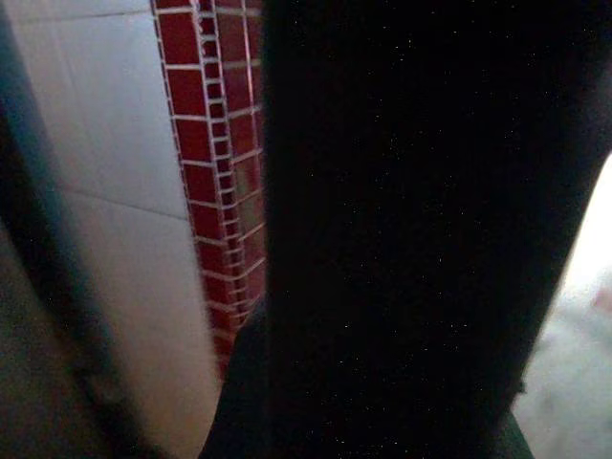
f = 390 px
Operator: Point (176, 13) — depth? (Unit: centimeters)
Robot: 33.8 centimeters
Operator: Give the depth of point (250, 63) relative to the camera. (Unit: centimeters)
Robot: 39.5 centimeters
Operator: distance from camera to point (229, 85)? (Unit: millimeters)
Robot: 376 millimeters
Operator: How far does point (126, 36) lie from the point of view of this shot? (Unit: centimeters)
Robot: 39.9 centimeters
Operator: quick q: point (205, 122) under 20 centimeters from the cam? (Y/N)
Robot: N
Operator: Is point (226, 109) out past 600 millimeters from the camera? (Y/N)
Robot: N
